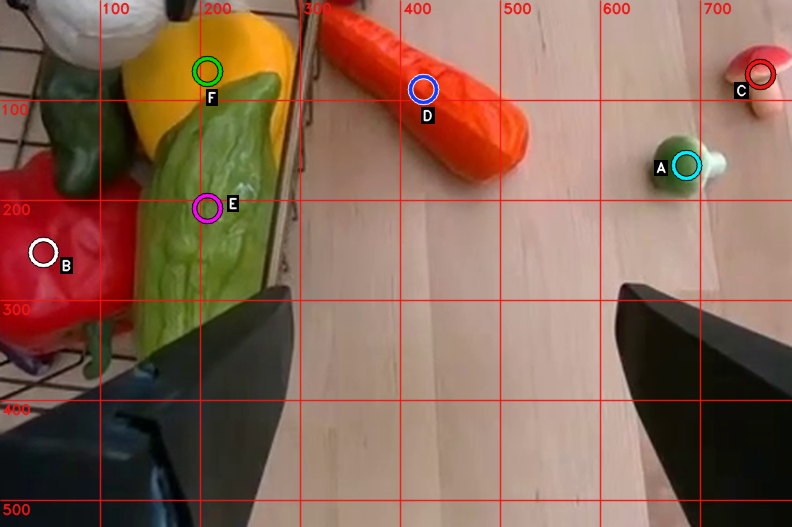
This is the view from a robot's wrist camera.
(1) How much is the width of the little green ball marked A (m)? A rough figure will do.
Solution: 0.03
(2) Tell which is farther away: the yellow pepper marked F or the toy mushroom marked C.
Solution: toy mushroom
